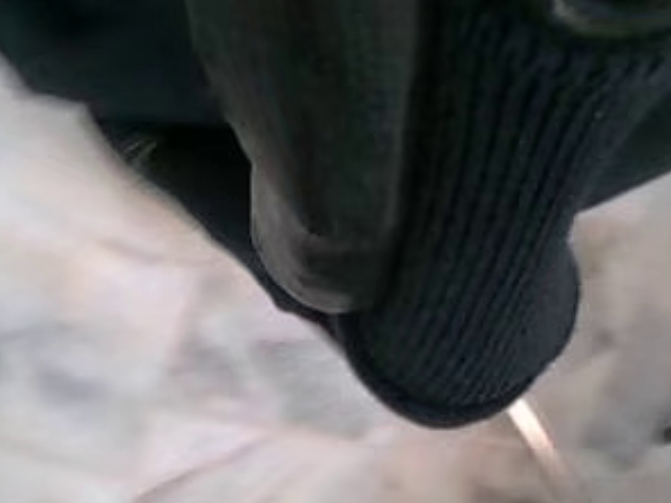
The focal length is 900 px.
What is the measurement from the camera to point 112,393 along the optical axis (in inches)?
34.70

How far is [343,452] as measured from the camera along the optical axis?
1023mm

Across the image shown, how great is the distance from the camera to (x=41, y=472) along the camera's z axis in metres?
0.878

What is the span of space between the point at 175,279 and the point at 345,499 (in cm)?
35.7

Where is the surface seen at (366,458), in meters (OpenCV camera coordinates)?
(0.035, 0.242, 1.043)

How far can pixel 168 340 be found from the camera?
35.04 inches

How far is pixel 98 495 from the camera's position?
0.911 m

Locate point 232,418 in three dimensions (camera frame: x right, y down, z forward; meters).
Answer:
(-0.108, 0.175, 0.944)

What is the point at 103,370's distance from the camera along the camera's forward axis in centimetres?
87.2

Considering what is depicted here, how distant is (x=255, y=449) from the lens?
97.0cm

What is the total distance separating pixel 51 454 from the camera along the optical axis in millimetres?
876

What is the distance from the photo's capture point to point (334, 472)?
102.9cm

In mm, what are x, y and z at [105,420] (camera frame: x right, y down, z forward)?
(-225, 166, 888)
